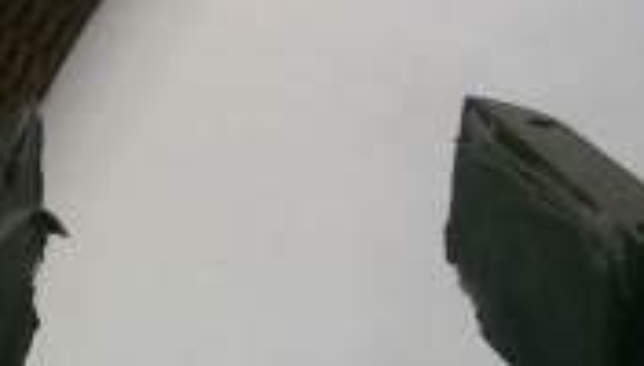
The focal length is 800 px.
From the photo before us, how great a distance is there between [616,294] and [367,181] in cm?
16.0

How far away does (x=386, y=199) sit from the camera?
0.235 metres

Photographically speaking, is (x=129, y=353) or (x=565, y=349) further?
(x=129, y=353)

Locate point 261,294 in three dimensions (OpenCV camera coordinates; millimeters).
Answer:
(-19, 34, 245)

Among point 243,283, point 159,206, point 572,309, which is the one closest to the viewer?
point 572,309

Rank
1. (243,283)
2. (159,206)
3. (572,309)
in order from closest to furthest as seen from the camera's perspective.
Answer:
(572,309) → (243,283) → (159,206)

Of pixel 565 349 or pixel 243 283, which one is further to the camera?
pixel 243 283

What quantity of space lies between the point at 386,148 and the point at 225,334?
0.245 ft

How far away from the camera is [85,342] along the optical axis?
10.95 inches

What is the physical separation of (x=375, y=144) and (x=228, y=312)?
6.8cm

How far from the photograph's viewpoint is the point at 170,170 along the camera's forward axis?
0.960ft

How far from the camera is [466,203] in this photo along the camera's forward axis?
120 mm

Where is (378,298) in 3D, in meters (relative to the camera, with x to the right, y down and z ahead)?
(0.014, 0.031, 0.223)

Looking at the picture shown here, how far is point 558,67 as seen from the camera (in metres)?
0.224

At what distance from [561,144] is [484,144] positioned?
0.013 metres

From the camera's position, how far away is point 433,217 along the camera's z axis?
225mm

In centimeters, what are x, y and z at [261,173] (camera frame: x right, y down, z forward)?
(-2.1, -0.3, 26.7)

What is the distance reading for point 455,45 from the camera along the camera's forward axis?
0.245 m

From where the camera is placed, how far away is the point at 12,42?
1.119ft

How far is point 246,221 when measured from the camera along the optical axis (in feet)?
0.855

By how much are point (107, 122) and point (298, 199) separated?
0.114m

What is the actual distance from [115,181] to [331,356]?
0.126m
